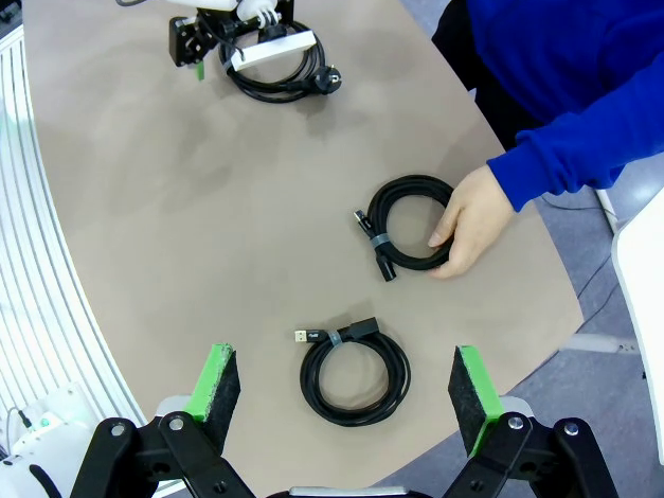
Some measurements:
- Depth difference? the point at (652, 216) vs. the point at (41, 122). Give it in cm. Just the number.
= 16
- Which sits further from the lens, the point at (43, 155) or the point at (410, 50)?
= point at (410, 50)
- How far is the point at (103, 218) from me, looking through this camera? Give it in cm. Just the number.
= 42
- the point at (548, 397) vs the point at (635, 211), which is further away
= point at (635, 211)
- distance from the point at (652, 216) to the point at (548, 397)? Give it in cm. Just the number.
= 113
